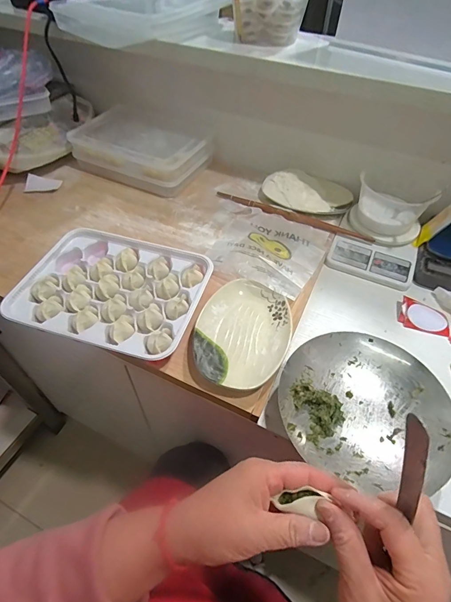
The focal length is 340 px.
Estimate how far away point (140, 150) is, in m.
0.80
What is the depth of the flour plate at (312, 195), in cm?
74.5
